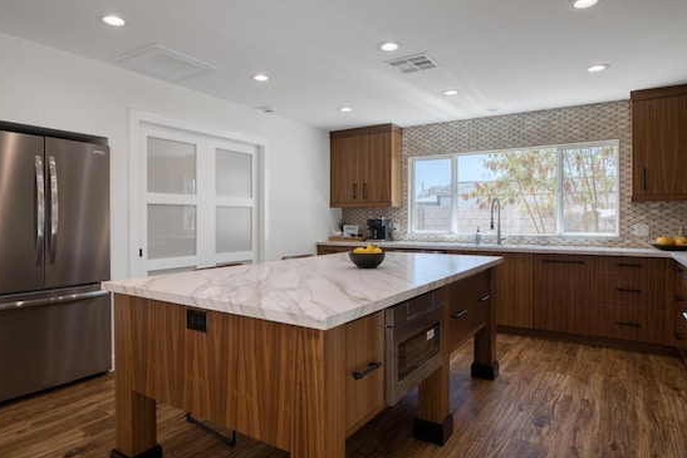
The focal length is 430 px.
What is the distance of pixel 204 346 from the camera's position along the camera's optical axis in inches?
68.1

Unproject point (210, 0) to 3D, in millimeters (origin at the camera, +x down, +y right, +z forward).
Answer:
(-1309, -762, 2463)

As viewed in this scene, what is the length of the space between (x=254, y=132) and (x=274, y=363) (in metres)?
3.80

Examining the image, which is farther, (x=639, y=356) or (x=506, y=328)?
(x=506, y=328)

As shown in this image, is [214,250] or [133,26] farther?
[214,250]

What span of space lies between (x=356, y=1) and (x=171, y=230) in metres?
2.70

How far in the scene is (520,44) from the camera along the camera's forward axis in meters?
3.06

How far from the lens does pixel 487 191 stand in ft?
17.5

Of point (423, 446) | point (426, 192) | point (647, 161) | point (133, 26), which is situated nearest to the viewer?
point (423, 446)

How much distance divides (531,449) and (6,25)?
4038 millimetres

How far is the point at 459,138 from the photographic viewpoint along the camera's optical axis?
548 cm

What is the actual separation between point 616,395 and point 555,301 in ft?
4.61

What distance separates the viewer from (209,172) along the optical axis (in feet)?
14.6

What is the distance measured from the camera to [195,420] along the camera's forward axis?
8.36 feet

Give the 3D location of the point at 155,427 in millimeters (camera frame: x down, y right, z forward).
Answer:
(949, -901, 2073)

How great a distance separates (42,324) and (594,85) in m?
4.94

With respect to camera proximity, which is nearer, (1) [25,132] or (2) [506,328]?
(1) [25,132]

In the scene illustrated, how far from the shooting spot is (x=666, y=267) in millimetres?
3733

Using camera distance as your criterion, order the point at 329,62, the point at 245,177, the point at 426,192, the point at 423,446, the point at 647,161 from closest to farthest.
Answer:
the point at 423,446 → the point at 329,62 → the point at 647,161 → the point at 245,177 → the point at 426,192

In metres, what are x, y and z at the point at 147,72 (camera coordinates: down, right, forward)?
(-1.32, -1.64, 3.62)

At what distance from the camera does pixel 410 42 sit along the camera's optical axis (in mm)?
3032

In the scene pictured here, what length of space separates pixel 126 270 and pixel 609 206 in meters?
4.82

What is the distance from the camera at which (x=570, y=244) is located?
188 inches
